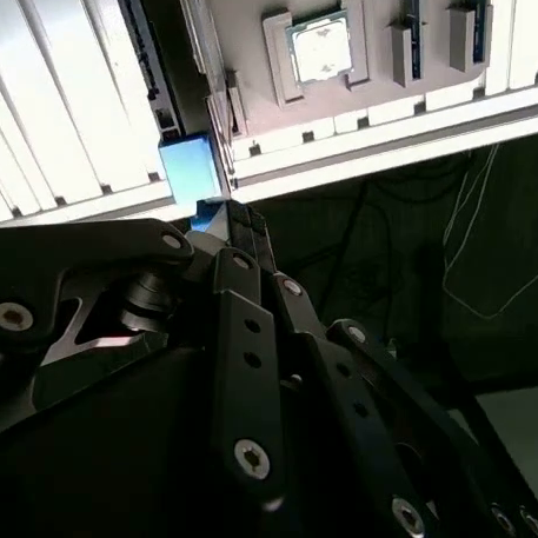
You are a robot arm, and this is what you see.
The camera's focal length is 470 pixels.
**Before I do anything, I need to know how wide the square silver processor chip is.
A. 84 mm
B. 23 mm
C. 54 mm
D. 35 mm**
D.

